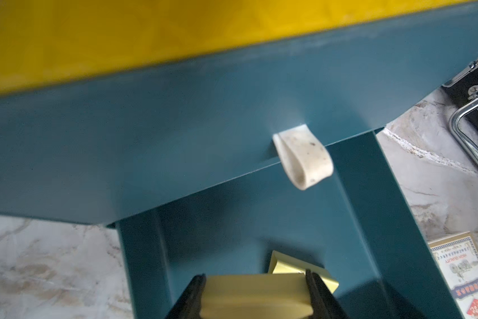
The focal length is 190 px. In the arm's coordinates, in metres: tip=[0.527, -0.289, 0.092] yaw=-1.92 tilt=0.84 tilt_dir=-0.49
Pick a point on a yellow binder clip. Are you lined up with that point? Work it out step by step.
Yellow binder clip: at (252, 296)
Where the gripper would land, going straight down: (256, 284)
Gap right in the picture ≈ -0.004 m
Gap up in the picture ≈ -0.003 m
Picture right, in the arm's axes = (cos(yaw), sin(yaw)) = (cos(-1.92), sin(-1.92)) = (-0.342, -0.940)
Picture up, in the arm's axes = (-sin(yaw), cos(yaw)) = (0.940, -0.342)
Move = gap right * picture right + gap up * picture up = -0.004 * (-0.342, -0.940) + (-0.003) * (0.940, -0.342) = (-0.001, 0.005) m
Target = tip + move = (0.527, -0.289) + (-0.001, 0.005) = (0.526, -0.284) m
Length of the move = sqrt((-0.001)^2 + 0.005^2) = 0.005 m
Lined up (within 0.02 m)? 0.005 < 0.02, so yes
